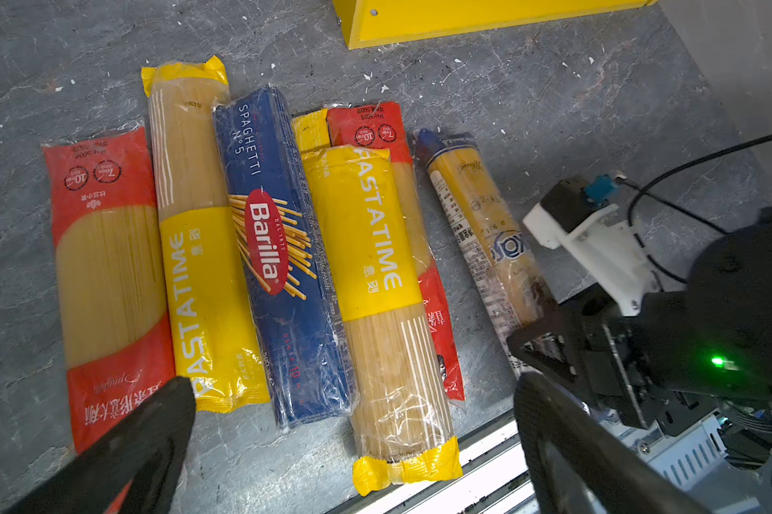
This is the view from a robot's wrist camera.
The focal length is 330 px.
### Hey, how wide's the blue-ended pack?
Approx. 6.5cm.

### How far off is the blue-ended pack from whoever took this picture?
Approx. 25.0cm.

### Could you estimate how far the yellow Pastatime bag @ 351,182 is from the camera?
Approx. 30.6cm.

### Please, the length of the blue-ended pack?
Approx. 25.9cm.

